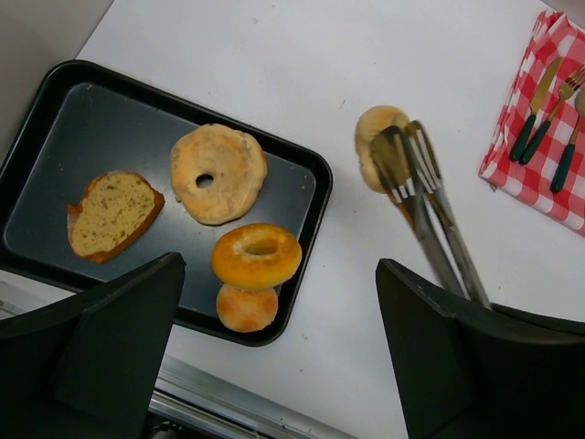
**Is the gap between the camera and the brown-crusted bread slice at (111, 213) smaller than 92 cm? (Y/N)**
Y

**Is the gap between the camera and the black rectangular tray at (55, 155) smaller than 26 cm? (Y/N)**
N

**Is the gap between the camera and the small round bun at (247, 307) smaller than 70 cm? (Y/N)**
Y

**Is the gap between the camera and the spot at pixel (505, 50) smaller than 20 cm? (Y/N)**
N

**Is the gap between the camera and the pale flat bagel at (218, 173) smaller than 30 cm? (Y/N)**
N

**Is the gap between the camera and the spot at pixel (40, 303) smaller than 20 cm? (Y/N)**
N

